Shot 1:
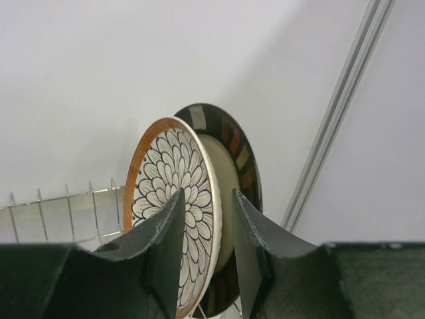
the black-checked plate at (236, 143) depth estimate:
234 mm
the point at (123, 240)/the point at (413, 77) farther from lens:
the point at (413, 77)
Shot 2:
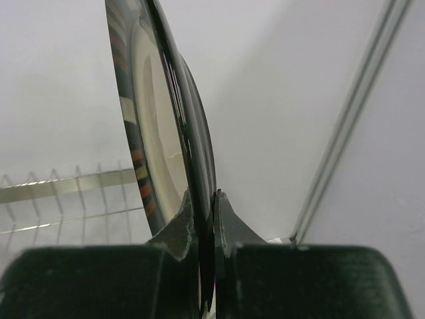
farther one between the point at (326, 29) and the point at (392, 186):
the point at (392, 186)
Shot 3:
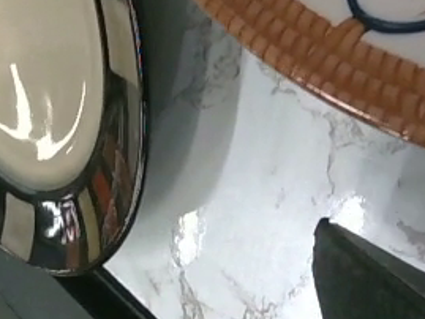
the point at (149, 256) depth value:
245 mm
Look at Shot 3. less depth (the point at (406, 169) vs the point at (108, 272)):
the point at (406, 169)
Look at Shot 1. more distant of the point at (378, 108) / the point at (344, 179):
the point at (344, 179)
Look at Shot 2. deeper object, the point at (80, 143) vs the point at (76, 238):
the point at (76, 238)
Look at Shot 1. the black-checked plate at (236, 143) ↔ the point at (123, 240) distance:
166 mm
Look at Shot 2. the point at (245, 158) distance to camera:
529 mm
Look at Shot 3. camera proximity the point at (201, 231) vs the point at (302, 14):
the point at (302, 14)
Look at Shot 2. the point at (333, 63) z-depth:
461 mm
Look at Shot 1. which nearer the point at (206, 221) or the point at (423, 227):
the point at (206, 221)
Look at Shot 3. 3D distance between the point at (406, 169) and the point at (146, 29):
91 mm
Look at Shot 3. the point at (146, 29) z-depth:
195 mm
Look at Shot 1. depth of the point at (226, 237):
235 mm
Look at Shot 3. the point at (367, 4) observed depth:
111 mm
